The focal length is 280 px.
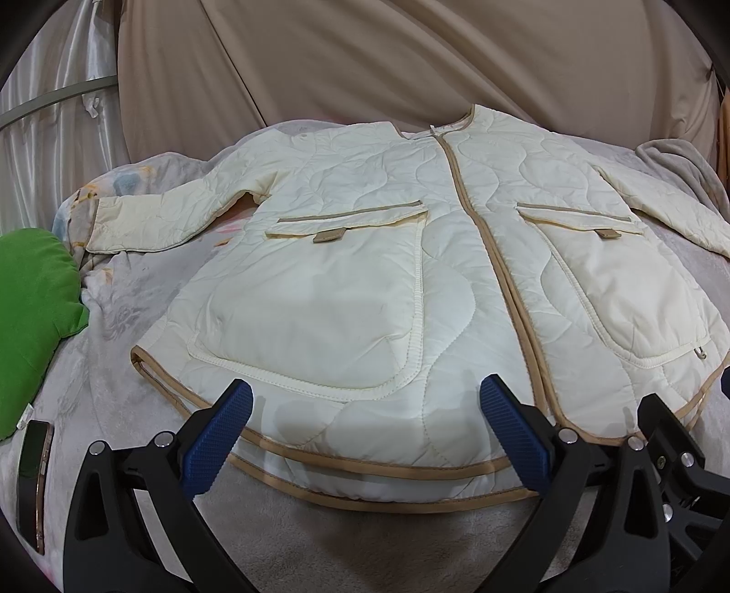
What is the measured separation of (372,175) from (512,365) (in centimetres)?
28.9

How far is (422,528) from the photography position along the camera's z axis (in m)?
0.086

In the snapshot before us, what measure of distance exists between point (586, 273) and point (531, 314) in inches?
2.60

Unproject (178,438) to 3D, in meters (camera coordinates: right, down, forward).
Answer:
(-0.056, 0.042, 0.063)

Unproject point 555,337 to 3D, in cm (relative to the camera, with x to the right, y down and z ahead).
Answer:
(10.4, 2.1, 12.6)

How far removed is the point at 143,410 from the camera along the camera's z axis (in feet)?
0.456

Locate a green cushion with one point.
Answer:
(32, 319)

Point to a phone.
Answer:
(33, 475)

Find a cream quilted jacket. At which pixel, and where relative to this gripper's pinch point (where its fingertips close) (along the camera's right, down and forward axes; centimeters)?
(388, 273), offset (1.6, -5.0, 4.6)

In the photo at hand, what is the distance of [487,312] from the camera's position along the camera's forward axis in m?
0.149

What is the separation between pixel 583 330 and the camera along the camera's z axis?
0.125 m

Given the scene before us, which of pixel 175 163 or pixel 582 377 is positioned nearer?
pixel 582 377

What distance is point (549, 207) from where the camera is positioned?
241mm

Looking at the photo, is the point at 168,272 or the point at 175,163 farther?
the point at 175,163

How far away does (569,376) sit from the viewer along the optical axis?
0.107 metres

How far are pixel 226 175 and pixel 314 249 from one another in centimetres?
31.6

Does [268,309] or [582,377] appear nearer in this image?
[582,377]

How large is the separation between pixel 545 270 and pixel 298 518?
212mm

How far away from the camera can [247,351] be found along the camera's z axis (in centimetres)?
14.5

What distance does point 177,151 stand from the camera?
0.537 meters

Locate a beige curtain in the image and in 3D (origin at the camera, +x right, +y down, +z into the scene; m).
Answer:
[410,59], at (0.090, -0.454, 0.387)
